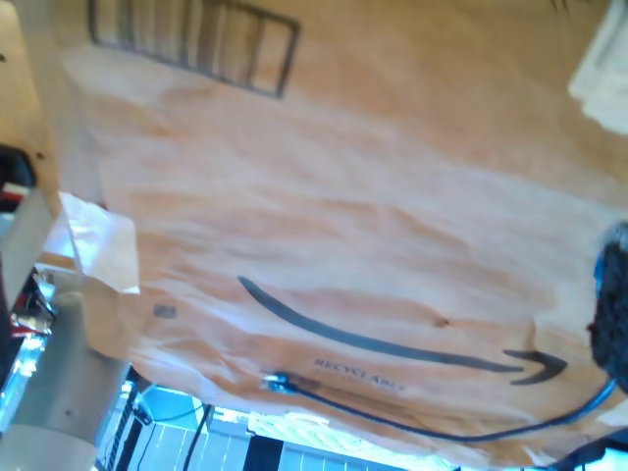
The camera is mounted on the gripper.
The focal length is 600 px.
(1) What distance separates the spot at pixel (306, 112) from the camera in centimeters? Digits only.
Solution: 28.3
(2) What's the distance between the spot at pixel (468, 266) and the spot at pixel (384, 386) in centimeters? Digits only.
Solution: 23.3
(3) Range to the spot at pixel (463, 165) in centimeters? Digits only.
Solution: 29.3
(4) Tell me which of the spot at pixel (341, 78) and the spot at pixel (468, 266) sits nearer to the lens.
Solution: spot at pixel (341, 78)
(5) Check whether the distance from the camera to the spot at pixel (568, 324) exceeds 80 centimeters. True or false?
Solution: False.
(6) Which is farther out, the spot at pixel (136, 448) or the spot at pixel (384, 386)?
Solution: spot at pixel (136, 448)
